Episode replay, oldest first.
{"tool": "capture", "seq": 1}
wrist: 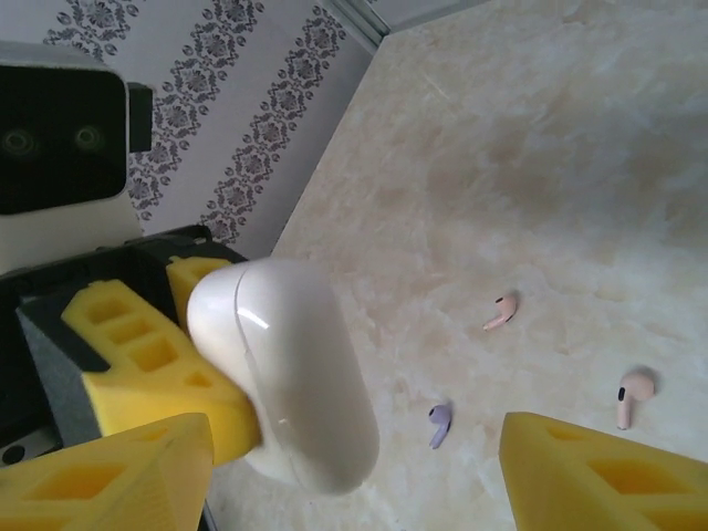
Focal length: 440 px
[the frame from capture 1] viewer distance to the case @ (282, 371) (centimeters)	8.9
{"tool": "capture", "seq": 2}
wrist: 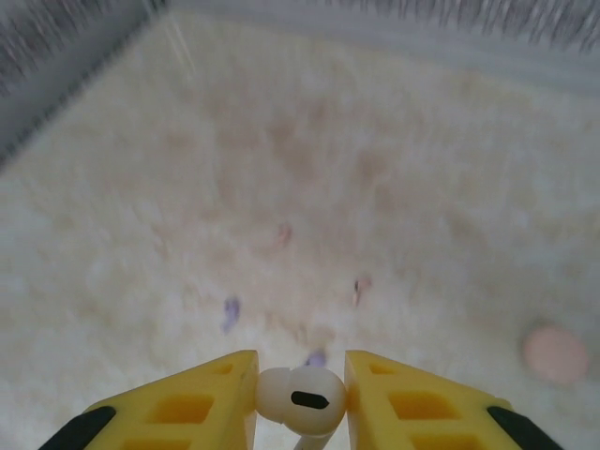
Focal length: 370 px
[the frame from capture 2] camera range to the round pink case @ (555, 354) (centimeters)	31.6
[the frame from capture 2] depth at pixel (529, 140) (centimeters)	44.9
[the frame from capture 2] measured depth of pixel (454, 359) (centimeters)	34.2
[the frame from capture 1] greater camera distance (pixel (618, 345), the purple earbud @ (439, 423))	purple earbud @ (439, 423)
